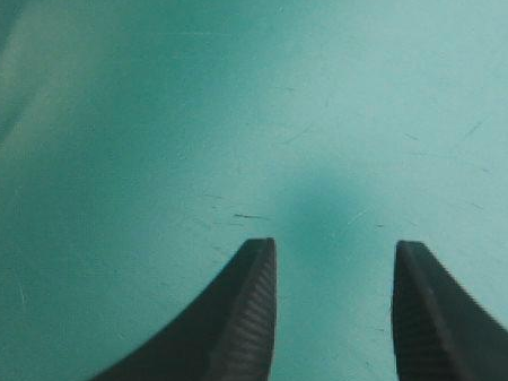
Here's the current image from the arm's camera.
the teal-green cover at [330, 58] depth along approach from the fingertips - 22.8 centimetres
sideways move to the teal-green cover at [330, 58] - Left: 0.1 centimetres
